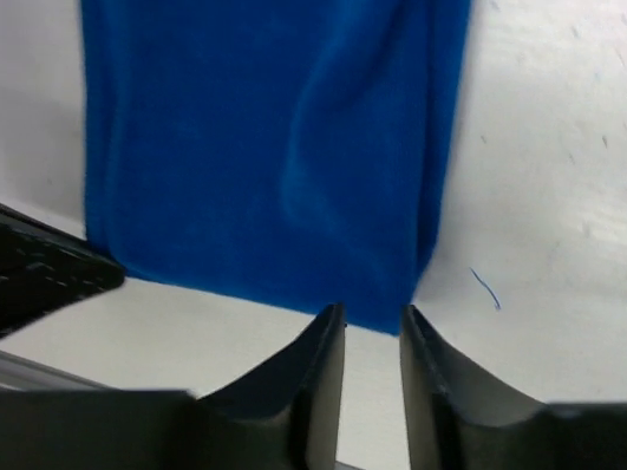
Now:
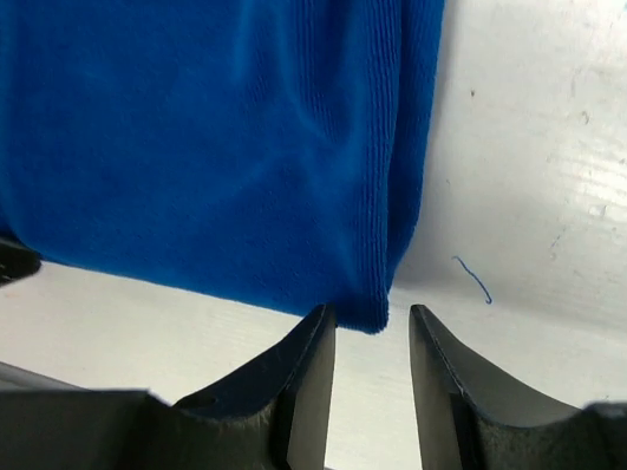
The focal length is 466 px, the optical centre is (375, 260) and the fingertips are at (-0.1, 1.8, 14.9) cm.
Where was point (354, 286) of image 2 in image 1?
[384, 295]
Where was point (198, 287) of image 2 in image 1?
[253, 296]
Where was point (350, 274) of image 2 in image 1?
[381, 286]
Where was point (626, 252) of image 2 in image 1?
[607, 263]
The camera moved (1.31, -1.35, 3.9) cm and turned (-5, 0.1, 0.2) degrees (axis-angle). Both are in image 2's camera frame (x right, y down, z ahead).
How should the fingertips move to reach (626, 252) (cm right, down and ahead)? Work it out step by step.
Match in image 1: (607, 263)
Lens distortion: small
Without the rotation = (607, 263) rotated by (5, -0.1, -0.2) degrees = (607, 221)
Disparity in y = 221 − 252 = -31 px
Pixels from centre = 221 − 260 = -39 px
Depth = (focal length × move down − pixels from centre × move ahead) ÷ disparity = (466 × (-1.35) − (-39) × 3.9) ÷ (-31) = (-629.1 − (-152.1)) ÷ (-31) = -477 ÷ (-31) = 15.4 cm
Right of the camera = (x − centre x) × depth ÷ focal length = (626 − 375) × 15.4 ÷ 466 = 8.3 cm
Down from the camera = (y − centre y) × depth ÷ focal length = (252 − 260) × 15.4 ÷ 466 = -0.3 cm
From the fingertips = (right, down, depth) − fingertips = (8.3, -0.3, 15.4) − (-0.1, 1.8, 14.9) = (8.4, -2.1, 0.5) cm
Is that point where the fingertips would close? no
